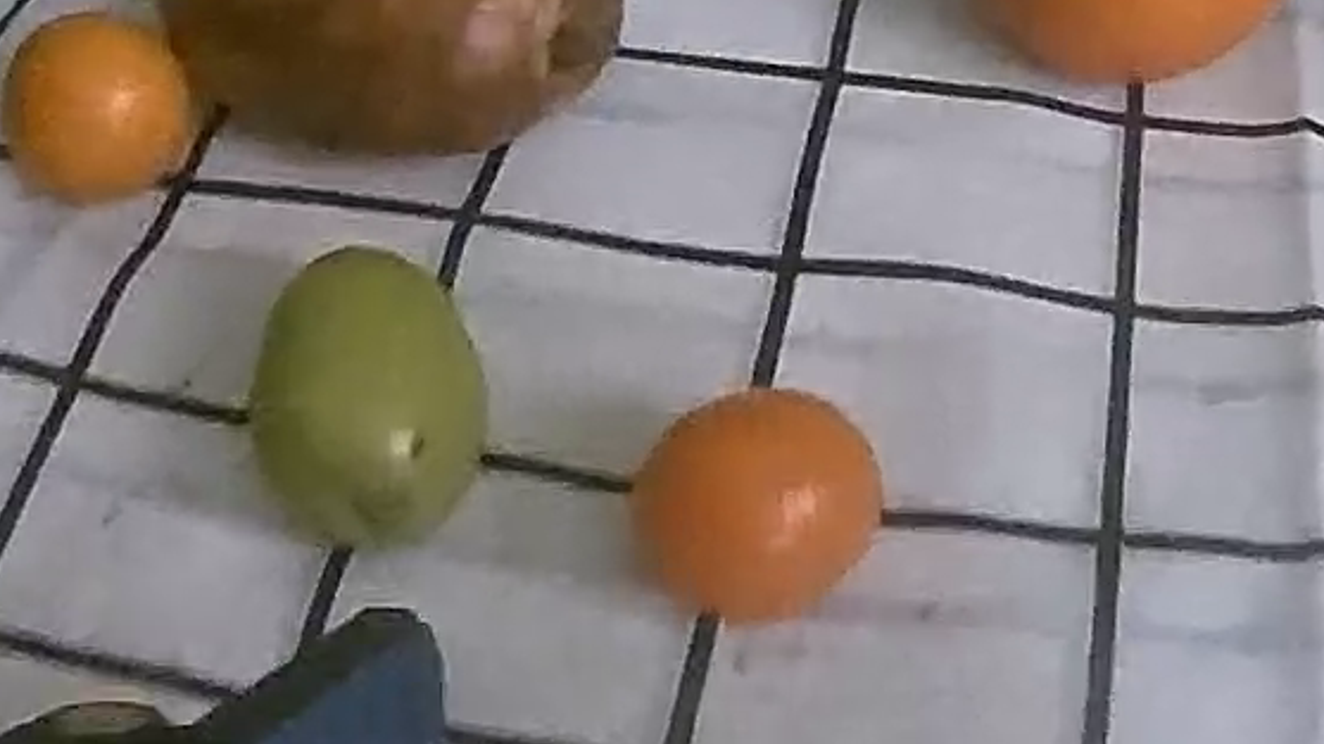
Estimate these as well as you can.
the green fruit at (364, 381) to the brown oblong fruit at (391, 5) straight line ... 6 centimetres
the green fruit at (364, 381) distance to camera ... 20 centimetres
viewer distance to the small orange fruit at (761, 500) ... 20 centimetres
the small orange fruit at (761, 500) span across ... 3 centimetres
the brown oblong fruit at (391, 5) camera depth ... 24 centimetres
